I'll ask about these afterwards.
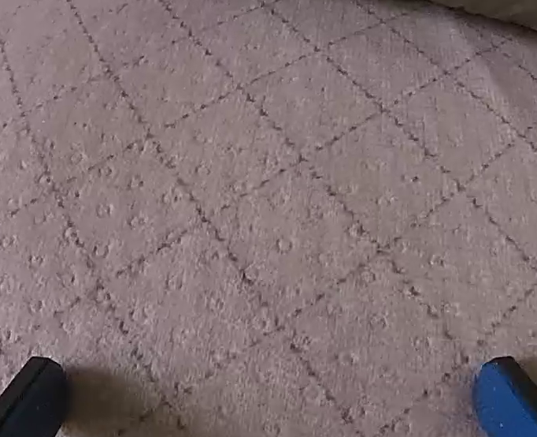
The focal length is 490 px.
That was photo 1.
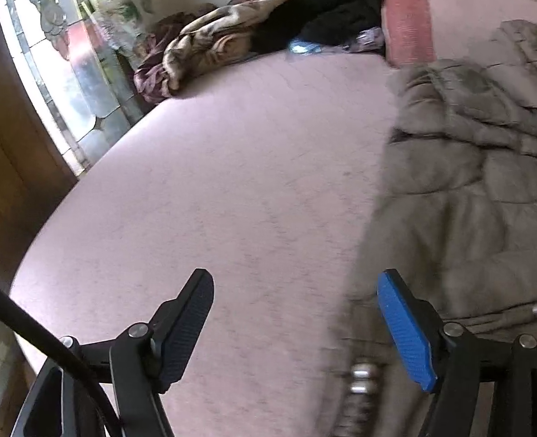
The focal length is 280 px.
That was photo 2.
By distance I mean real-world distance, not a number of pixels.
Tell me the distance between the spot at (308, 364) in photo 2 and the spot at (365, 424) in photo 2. About 61 mm.
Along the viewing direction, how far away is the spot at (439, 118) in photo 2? About 230 mm.
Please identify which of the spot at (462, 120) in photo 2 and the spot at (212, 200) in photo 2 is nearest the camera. The spot at (462, 120) in photo 2.
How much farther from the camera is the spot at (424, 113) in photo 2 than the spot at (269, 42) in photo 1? 75 mm.
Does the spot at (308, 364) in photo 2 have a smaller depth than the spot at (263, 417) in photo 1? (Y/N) N.
